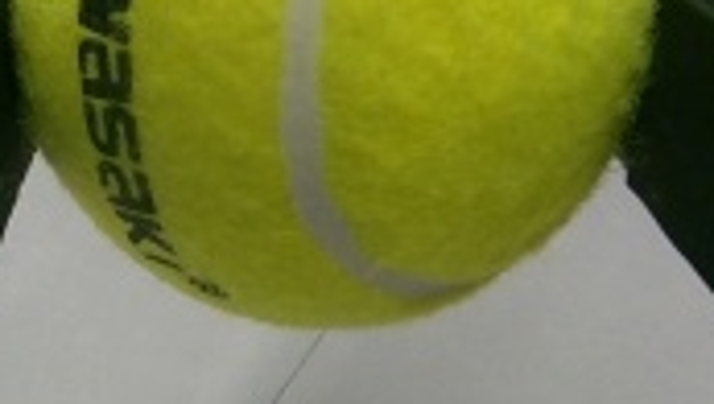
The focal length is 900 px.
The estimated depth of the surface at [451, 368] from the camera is 9in.
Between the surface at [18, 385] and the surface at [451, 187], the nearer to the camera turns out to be the surface at [451, 187].
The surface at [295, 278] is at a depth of 3in.
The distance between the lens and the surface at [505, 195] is 3in.
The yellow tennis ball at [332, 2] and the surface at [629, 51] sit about 1in from each other.
